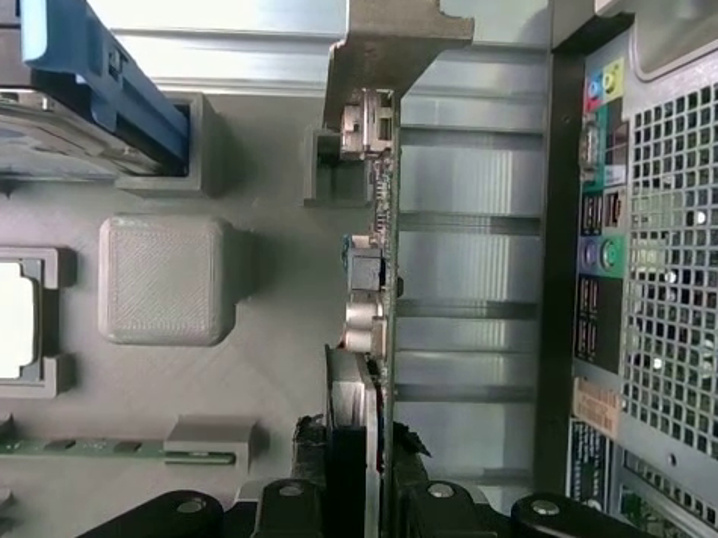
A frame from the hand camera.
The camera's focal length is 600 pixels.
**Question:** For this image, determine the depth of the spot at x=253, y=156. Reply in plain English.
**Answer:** Maybe 26.5 cm.

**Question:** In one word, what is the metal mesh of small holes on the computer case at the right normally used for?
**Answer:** Ventilation

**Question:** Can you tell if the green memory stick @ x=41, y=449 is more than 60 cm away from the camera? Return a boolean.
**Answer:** false

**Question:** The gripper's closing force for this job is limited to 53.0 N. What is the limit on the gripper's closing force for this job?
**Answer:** The gripper's closing force is limited to 53.0 N.

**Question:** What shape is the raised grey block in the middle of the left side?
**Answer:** A square with rounded corners

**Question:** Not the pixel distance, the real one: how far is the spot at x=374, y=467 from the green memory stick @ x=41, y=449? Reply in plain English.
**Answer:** Roughly 18.3 cm.

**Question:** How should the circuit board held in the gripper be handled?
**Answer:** Hold it gently by its edges and avoid pressing on the components.

